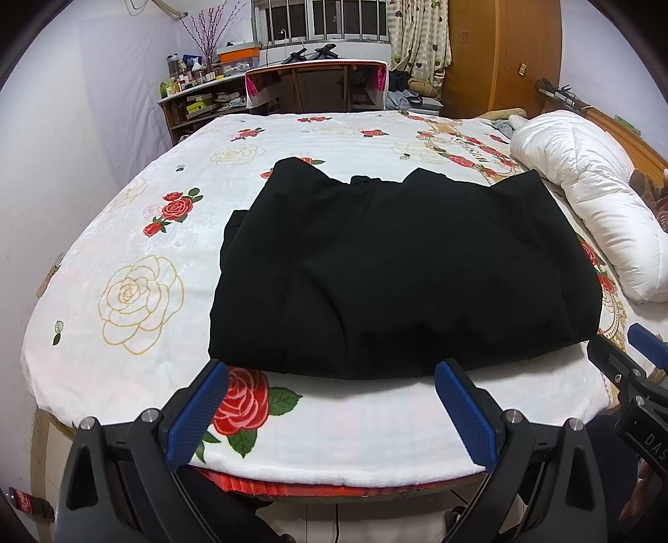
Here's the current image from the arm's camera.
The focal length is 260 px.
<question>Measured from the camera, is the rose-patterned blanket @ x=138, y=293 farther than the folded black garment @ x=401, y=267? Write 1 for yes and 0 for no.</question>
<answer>1</answer>
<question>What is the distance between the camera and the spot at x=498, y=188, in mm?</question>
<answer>The camera is 349 mm from the spot at x=498, y=188.</answer>
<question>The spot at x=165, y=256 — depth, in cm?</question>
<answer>Its depth is about 40.8 cm.</answer>
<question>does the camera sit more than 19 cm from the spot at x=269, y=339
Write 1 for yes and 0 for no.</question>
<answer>1</answer>
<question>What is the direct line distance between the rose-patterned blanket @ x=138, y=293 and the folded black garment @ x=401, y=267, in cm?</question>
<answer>Roughly 41.4 cm in a straight line.</answer>
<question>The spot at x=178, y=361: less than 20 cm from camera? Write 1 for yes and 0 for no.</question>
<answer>0</answer>
